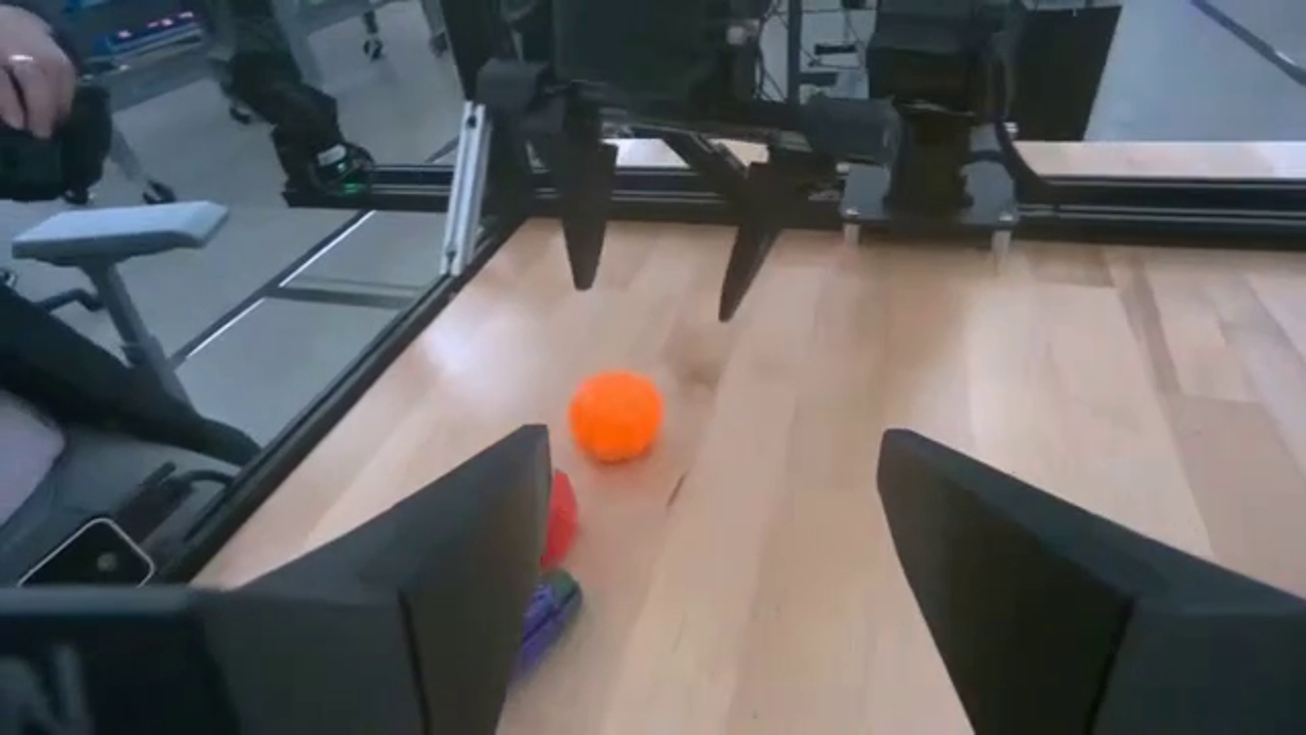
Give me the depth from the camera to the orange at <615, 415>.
0.355 m
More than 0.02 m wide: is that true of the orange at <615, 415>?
Yes
